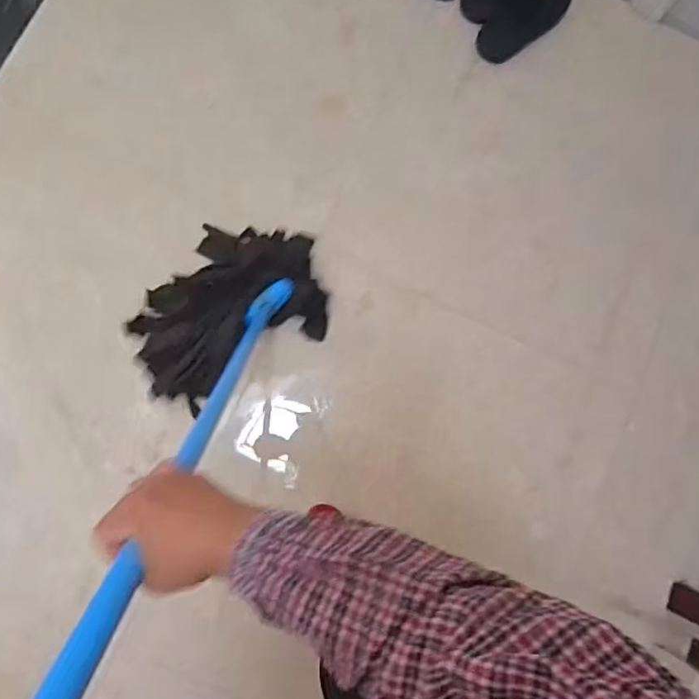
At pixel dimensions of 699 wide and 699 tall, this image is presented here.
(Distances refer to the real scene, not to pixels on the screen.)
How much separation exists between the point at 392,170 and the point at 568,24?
520 mm

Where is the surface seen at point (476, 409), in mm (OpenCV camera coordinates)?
(254, 119, 1197)

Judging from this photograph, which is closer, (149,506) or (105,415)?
(149,506)

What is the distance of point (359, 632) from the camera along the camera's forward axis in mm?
328

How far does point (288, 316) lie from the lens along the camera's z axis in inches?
46.68

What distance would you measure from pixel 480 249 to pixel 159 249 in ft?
2.21

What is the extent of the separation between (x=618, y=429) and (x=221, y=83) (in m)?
1.09

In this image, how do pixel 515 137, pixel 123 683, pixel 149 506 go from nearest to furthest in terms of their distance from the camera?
pixel 149 506 < pixel 123 683 < pixel 515 137

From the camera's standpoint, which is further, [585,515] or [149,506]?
[585,515]

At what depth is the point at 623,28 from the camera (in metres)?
1.26

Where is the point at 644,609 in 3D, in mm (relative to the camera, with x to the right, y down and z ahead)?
(599, 525, 1226)

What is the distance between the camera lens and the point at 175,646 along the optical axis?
1170 mm

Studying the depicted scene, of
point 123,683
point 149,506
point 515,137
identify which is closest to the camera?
point 149,506

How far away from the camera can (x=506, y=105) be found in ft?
4.27

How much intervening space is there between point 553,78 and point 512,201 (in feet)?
0.93

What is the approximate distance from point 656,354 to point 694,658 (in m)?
0.62

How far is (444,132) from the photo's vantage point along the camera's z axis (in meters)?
1.29

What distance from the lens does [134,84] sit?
1.25 metres

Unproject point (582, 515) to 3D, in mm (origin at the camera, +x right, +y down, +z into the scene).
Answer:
(469, 332, 1209)

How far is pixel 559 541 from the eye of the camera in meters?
1.21

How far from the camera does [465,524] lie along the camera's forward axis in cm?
117.3

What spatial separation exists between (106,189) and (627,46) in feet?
3.74

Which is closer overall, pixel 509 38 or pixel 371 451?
pixel 371 451
